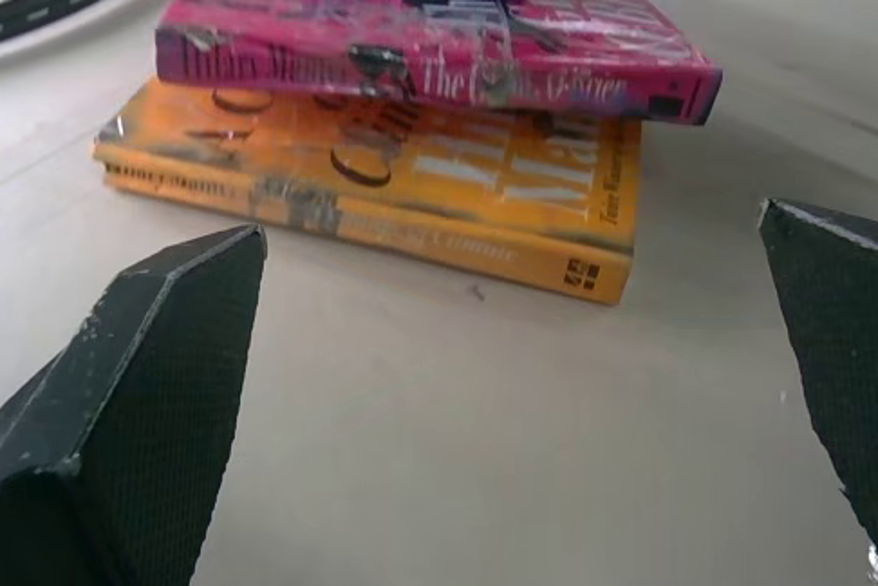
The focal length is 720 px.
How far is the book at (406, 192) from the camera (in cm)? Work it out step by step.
Actual size ~ 21.6 cm
Opposite edges: (105, 167), (636, 212)
Size in the image = sqrt((636 - 105)**2 + (212 - 167)**2) = 533 px
Depth = focal length * actual size / size in the image = 720 * 21.6 / 533 = 29.2 cm
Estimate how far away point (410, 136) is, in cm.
31.1
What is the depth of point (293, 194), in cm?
28.0
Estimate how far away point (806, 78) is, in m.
0.419
